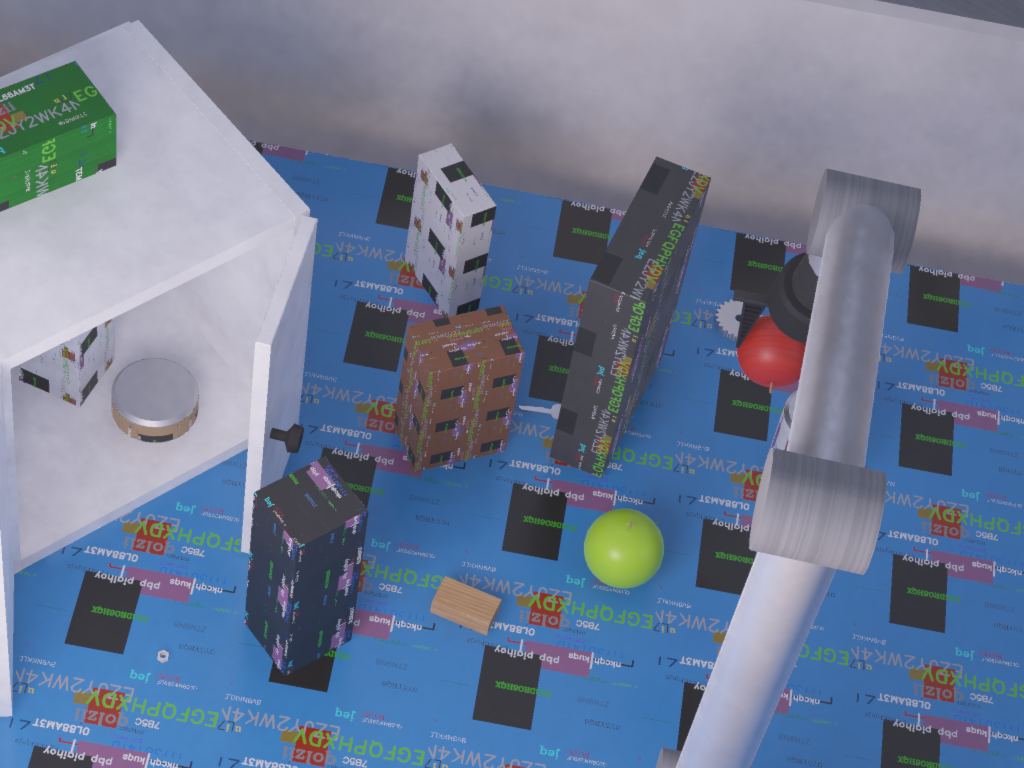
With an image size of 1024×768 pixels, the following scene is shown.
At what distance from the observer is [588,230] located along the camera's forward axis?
2787mm

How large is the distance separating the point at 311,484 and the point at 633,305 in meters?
0.346

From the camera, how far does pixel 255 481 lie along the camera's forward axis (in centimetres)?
238.4

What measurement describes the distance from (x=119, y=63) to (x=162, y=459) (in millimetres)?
391

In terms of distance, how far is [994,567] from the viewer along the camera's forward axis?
258.0cm

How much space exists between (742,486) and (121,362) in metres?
0.637

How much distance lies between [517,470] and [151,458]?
0.364 m

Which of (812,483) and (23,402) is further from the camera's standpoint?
(23,402)

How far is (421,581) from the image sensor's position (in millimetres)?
2487

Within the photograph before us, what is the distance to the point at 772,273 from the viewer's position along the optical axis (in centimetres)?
278.1

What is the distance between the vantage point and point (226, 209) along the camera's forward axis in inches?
90.95

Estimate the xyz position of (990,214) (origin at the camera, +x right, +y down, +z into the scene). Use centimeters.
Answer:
(53.0, -18.8, 285.3)

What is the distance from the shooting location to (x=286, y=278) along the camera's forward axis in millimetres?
2270

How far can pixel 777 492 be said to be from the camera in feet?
5.724

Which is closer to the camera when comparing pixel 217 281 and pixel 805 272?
pixel 805 272

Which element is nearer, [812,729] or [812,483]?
[812,483]

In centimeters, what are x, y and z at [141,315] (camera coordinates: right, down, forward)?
(-37.7, -7.0, 262.2)

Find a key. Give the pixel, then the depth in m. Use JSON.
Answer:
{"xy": [542, 410], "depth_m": 2.627}

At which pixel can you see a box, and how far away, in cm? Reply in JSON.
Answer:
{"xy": [628, 315], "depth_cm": 238.9}
